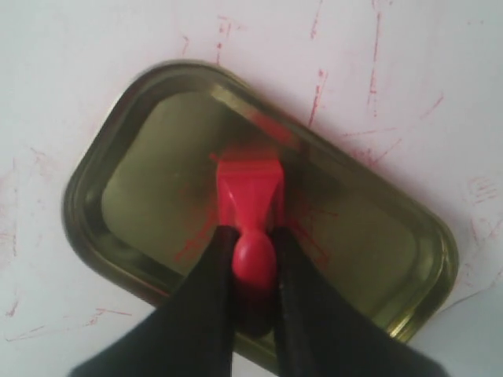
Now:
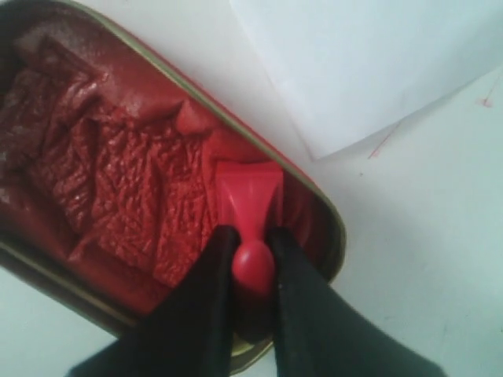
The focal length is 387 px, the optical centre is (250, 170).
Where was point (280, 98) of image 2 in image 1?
out of view
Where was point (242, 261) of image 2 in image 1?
moved
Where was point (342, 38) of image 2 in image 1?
out of view
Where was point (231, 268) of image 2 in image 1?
on the gripper
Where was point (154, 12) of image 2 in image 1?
out of view
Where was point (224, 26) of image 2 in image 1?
out of view
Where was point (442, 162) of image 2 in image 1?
out of view
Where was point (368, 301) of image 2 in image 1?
out of view
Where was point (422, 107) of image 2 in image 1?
out of view
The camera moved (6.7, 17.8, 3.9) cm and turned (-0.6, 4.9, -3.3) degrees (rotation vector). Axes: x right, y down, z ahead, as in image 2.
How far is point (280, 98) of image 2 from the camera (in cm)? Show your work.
Same point in image 1: out of view, so can't triangulate
Depth ≈ 13.7 cm
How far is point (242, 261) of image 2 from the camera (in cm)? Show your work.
Same point in image 1: it moved, so can't triangulate
Depth ≈ 9.2 cm
